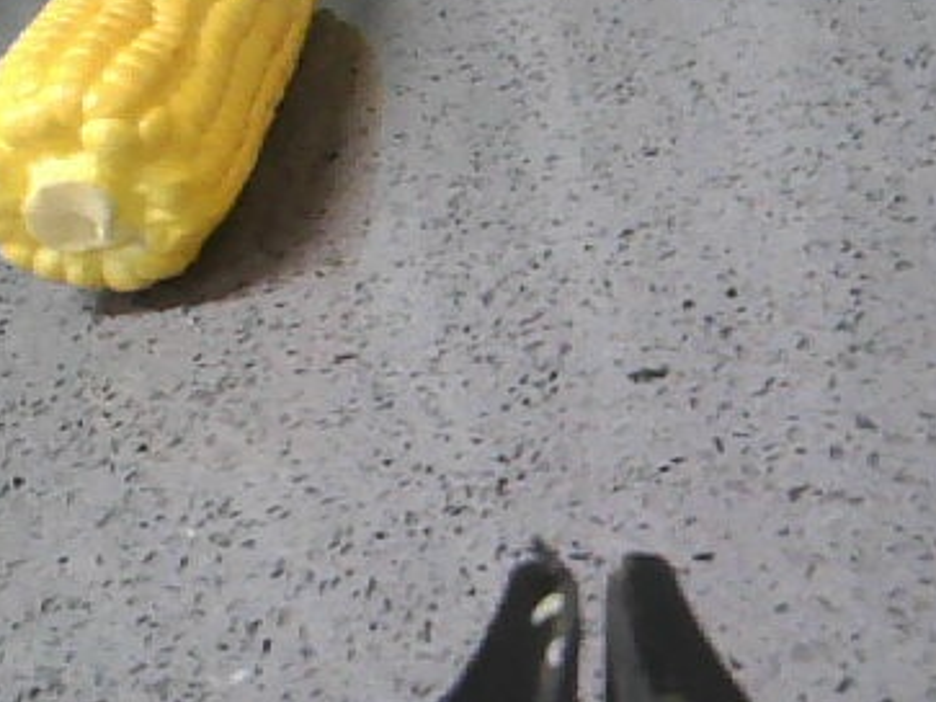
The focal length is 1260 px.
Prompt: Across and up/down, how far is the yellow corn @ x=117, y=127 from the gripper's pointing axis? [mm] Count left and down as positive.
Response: (79, -23)

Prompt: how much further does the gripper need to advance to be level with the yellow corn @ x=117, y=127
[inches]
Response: 4.6

